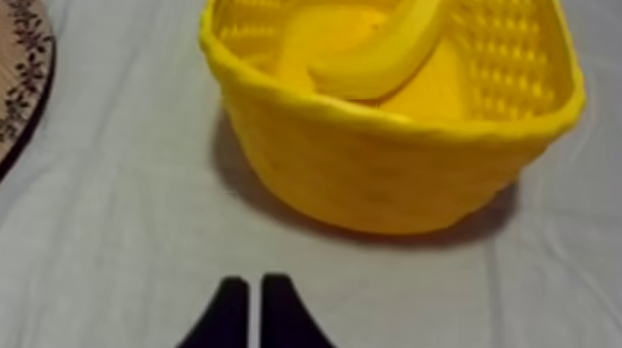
Query: Does the camera see the yellow basket at x=384, y=176 at a greater distance than pixel x=104, y=141? (Y/N)
Result: N
Query: Pixel x=419, y=201 or pixel x=129, y=81: which one is farther away from the camera?
Result: pixel x=129, y=81
Query: Give the range difference of pixel x=152, y=9 relative to pixel x=577, y=237.
Result: 7.2cm
